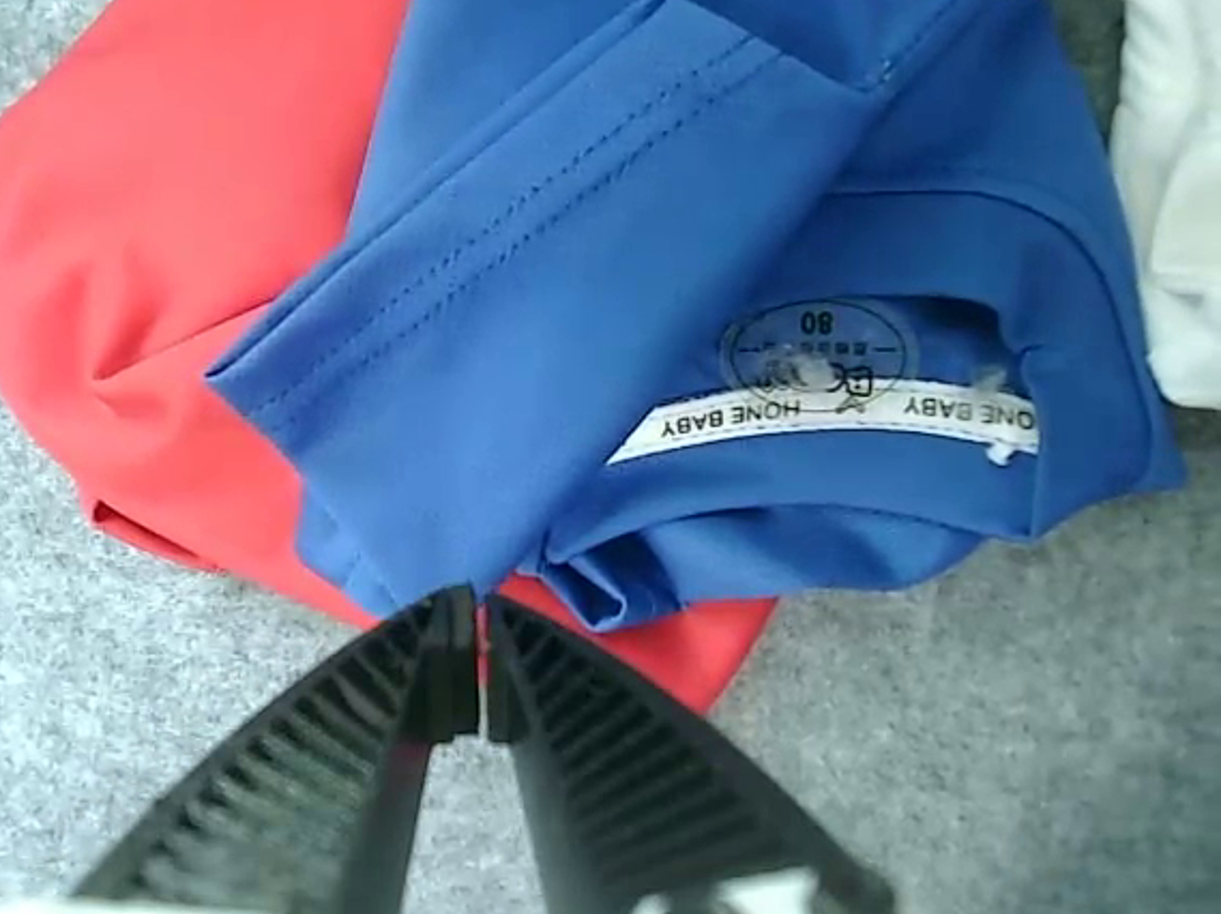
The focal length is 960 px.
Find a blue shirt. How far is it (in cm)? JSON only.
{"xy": [707, 194], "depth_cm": 16.6}
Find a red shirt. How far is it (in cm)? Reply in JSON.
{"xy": [192, 215], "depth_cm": 19.4}
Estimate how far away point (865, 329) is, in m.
0.18
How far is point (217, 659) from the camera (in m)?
0.24
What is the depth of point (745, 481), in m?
0.19
